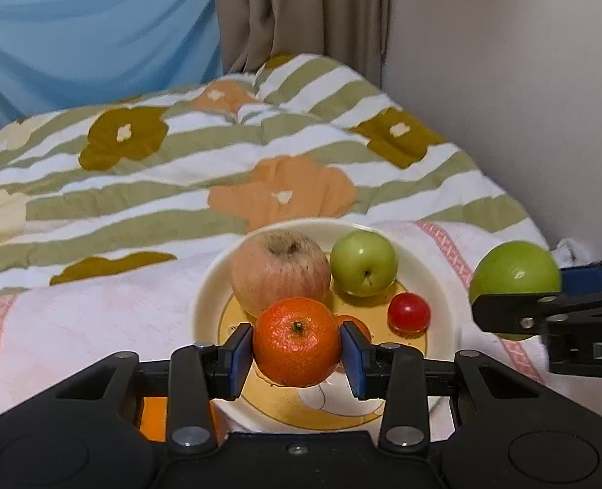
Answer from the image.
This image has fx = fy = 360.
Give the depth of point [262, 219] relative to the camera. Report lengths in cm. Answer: 64.4 centimetres or so.
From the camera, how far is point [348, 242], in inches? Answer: That's 10.9 inches.
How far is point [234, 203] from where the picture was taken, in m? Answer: It's roughly 0.672 metres from the lens.
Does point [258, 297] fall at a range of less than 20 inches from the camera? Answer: Yes.
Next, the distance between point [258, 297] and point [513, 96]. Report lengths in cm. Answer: I get 90.6 centimetres.
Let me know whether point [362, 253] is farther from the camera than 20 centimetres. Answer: Yes.
